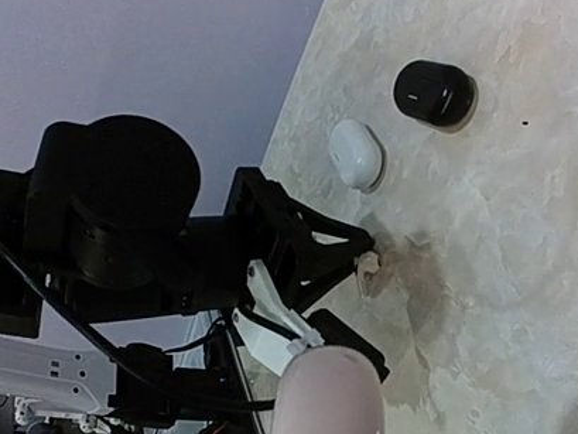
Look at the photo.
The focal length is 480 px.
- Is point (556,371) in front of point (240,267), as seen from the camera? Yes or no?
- yes
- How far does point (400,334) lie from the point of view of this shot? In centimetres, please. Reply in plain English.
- Around 29.6 centimetres.
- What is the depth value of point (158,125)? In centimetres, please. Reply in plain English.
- Roughly 20.3 centimetres from the viewpoint.
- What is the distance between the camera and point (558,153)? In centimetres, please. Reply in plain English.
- About 20.9 centimetres from the camera.
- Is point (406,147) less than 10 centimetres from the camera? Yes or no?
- no
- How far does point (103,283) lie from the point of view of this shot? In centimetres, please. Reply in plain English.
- About 21.4 centimetres from the camera.
